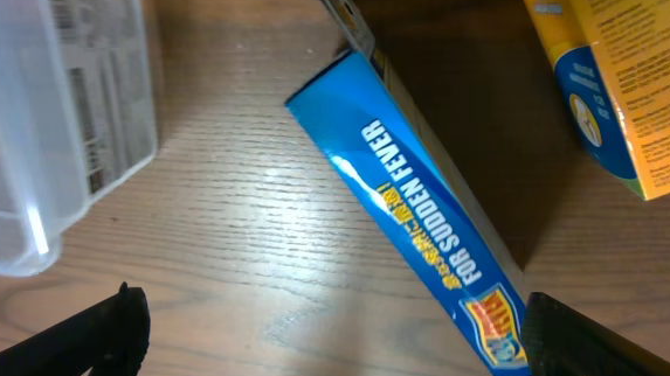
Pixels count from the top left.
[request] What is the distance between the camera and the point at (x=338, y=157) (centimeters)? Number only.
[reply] 11
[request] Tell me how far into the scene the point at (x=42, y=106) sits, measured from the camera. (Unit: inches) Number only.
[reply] 5
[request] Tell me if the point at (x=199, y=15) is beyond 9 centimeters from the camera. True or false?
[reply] true
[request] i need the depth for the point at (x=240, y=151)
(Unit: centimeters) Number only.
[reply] 22
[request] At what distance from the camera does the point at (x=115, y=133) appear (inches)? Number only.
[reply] 7
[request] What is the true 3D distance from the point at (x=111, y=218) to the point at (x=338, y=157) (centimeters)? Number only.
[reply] 21
